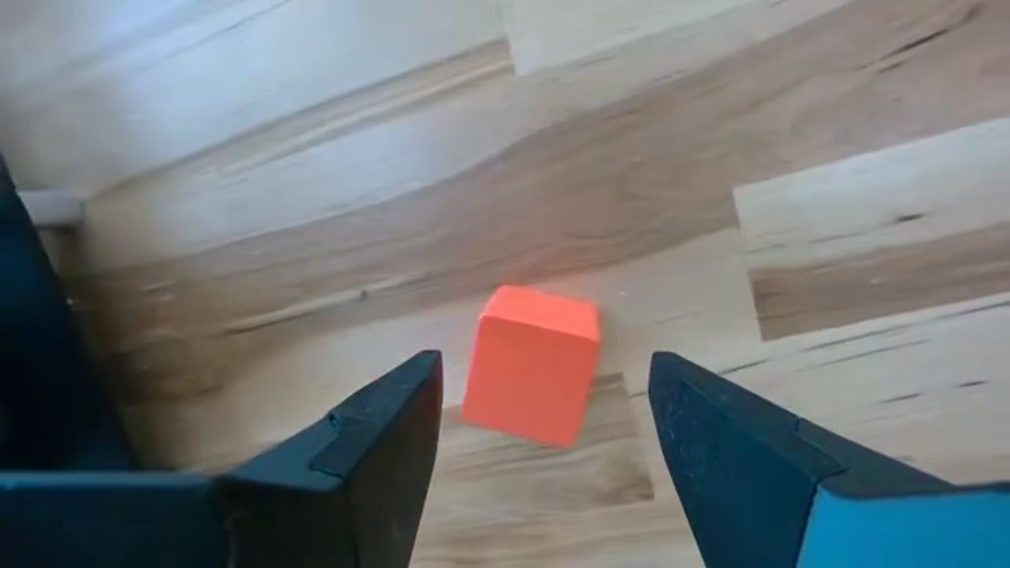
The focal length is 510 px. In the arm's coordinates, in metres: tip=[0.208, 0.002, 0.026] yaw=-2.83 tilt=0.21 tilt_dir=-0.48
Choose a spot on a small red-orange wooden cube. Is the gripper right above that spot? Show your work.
Small red-orange wooden cube: pixel (534, 362)
Where the gripper would land: (559, 357)
Gap right in the picture ≈ -0.006 m
Gap up in the picture ≈ -0.001 m
Picture right, in the arm's axes = (cos(yaw), sin(yaw)) = (cos(-2.83), sin(-2.83)) = (-0.952, -0.307)
Picture up, in the arm's axes = (-sin(yaw), cos(yaw)) = (0.307, -0.952)
Move = gap right * picture right + gap up * picture up = -0.006 * (-0.952, -0.307) + (-0.001) * (0.307, -0.952) = (0.005, 0.003) m
Goal = tip + move = (0.208, 0.002) + (0.005, 0.003) = (0.213, 0.005) m
Length of the move = sqrt(0.005^2 + 0.003^2) = 0.006 m
Lined up (within 0.02 m)? 0.006 < 0.02, so yes
